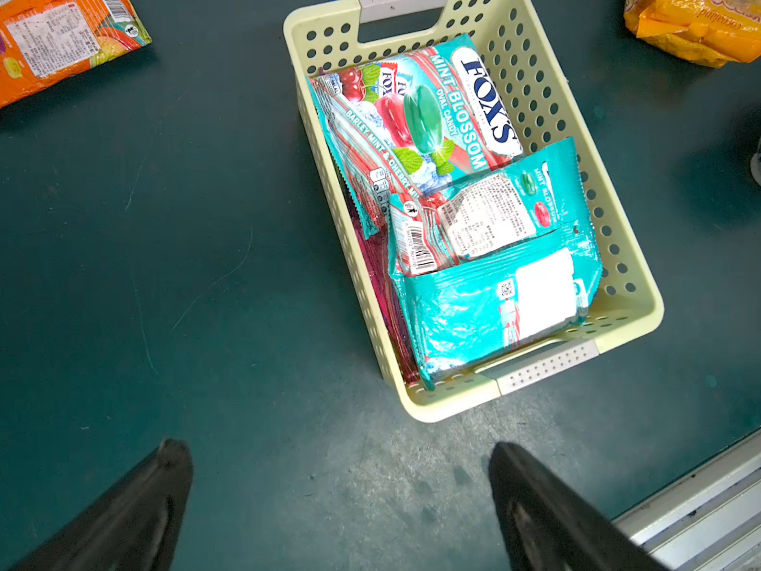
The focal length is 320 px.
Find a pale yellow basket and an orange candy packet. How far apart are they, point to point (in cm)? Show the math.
Pale yellow basket: pixel (547, 99), depth ≈ 27.1 cm
Orange candy packet: pixel (30, 49), depth ≈ 27.7 cm
Gap across the image ≈ 44.4 cm
Depth gap = 27.7 − 27.1 = 0.6 cm
Distance = √(gap across the image² + depth gap²) = √(44.4² + 0.6²) = 44.4 cm
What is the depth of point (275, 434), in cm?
26.8
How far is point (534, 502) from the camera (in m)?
0.074
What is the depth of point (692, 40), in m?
0.341
